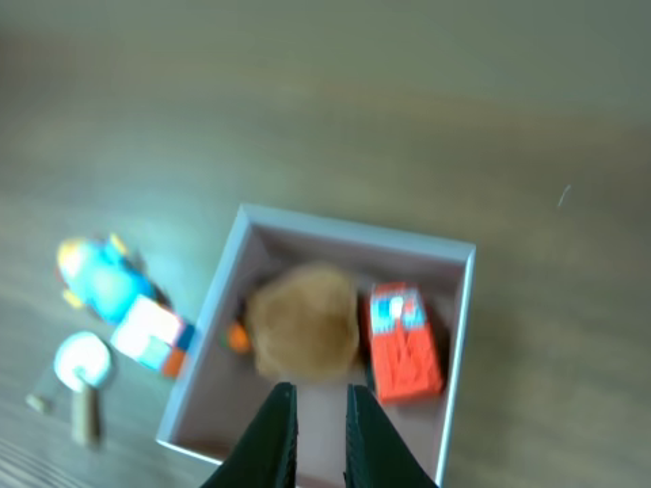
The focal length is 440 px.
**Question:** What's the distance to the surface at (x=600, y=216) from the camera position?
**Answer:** About 16.7 in

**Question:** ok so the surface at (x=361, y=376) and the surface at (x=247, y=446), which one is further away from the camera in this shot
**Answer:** The surface at (x=361, y=376)

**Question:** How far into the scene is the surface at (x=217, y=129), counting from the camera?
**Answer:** About 20.8 in

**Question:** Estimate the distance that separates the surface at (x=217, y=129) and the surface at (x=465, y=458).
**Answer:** About 17.0 in

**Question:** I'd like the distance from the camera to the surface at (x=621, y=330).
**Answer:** About 15.0 in

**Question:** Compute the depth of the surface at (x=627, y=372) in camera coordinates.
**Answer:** About 14.5 in

